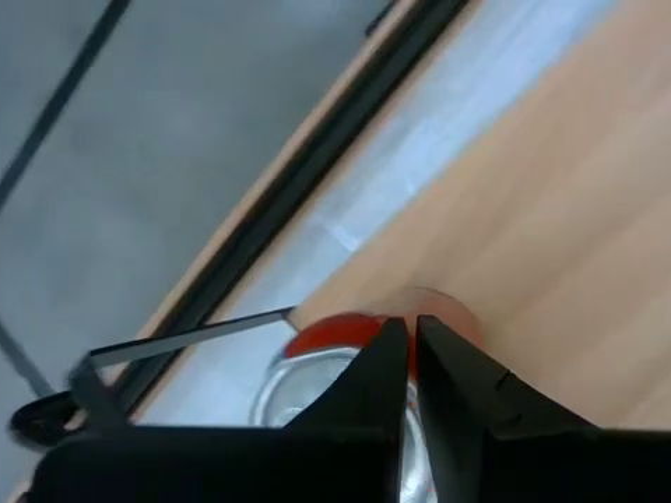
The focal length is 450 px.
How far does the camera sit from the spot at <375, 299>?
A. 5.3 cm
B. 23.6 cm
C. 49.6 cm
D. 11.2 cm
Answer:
B
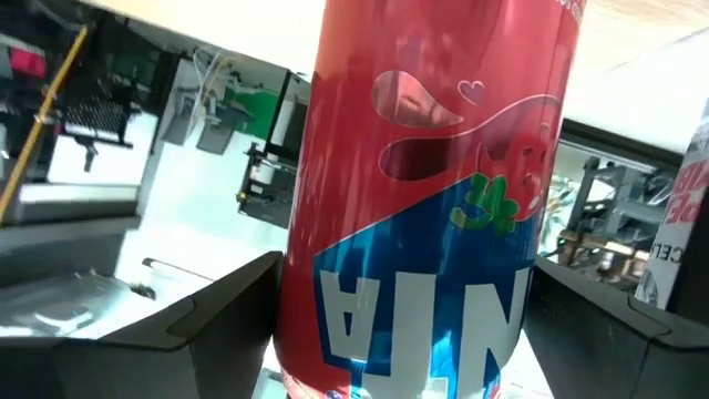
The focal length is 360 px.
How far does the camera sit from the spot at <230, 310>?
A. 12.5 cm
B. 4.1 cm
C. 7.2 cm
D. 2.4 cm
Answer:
C
